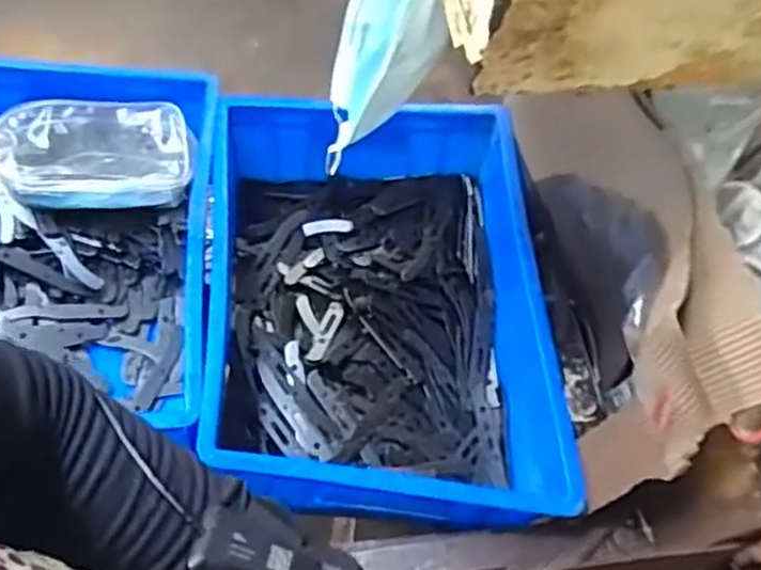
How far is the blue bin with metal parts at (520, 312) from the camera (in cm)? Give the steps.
Edges: (408, 105), (405, 516)
Actual span: about 39.0 cm
Span in pixels = sqrt((408 - 405)^2 + (516 - 105)^2) = 411 px
Focal length: about 760 px
Depth = focal length * actual span / span in pixels = 760 * 39.0 / 411 = 72.1 cm
